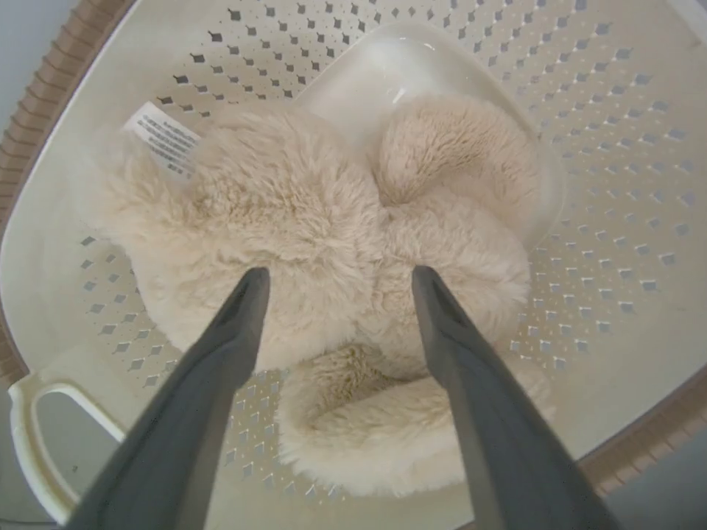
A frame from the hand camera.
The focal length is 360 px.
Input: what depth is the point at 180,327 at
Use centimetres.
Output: 15.6 centimetres
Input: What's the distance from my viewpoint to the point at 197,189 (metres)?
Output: 0.134 metres
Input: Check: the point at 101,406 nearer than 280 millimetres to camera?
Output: Yes
